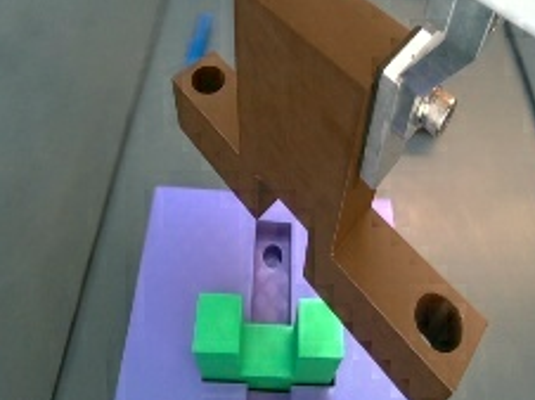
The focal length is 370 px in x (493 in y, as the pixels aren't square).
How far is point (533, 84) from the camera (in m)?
0.520
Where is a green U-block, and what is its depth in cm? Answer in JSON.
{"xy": [226, 349], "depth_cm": 24.3}
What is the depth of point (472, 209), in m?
0.432
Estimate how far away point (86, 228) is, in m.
0.373
